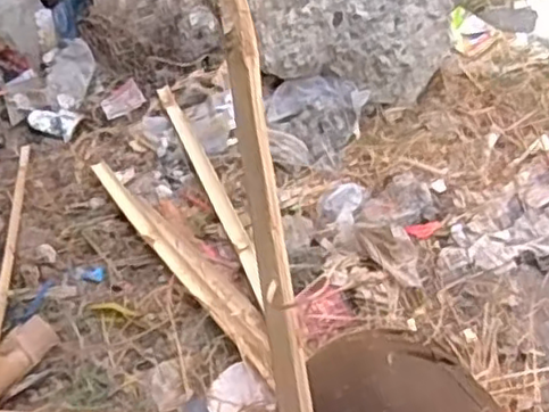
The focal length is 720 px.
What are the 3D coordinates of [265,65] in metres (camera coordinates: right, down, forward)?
(-0.015, -0.232, 1.195)

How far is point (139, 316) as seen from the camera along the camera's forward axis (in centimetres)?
98.1

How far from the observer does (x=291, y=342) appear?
0.319 meters

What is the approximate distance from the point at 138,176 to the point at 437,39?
0.530 m

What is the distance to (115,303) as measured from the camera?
3.290 feet

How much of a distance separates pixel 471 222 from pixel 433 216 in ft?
0.188

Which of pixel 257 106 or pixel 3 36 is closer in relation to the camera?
pixel 257 106

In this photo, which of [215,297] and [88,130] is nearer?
[215,297]

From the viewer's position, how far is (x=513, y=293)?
3.170 ft

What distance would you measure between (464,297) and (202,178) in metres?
0.438

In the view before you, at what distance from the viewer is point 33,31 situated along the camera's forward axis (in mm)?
1368

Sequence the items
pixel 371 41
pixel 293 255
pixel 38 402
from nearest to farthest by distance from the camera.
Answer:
1. pixel 38 402
2. pixel 293 255
3. pixel 371 41

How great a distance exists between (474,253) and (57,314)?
0.582 metres

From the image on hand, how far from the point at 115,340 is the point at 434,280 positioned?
44.2 cm

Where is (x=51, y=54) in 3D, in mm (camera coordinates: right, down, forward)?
(-421, -288, 1382)

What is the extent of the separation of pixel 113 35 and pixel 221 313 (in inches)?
23.36

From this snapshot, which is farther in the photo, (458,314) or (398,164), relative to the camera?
(398,164)

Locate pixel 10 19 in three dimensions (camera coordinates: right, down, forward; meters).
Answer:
(-0.484, -0.342, 1.342)

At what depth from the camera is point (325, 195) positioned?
1109mm

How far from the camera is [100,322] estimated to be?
99.6 centimetres

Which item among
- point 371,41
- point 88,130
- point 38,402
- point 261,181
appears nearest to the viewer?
point 261,181

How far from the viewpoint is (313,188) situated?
112.0 cm

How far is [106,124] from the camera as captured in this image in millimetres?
1262
